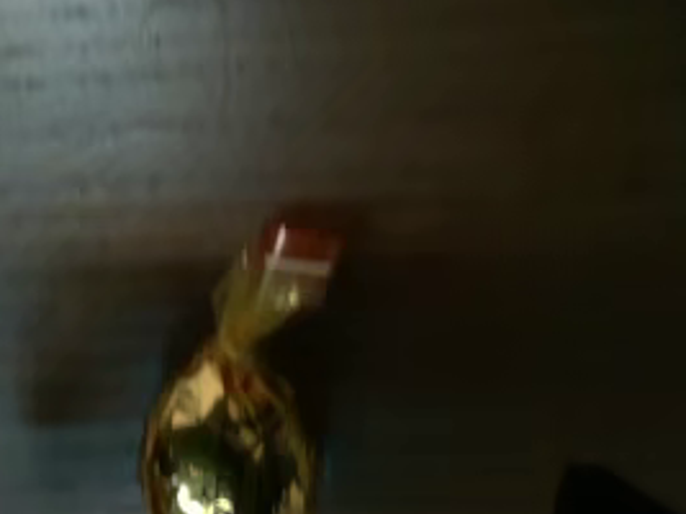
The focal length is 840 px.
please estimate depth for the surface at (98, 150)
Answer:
about 9.7 centimetres
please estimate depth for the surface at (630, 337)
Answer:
about 11.1 centimetres
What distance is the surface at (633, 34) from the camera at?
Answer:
about 9.7 centimetres
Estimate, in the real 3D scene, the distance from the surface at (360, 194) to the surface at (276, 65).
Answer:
about 1.8 centimetres
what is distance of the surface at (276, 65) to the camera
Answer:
about 9.5 centimetres
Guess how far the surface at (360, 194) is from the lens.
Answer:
about 10.1 centimetres
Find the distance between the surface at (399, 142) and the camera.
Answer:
about 10.0 centimetres
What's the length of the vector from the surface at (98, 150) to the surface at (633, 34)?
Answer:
about 6.3 centimetres
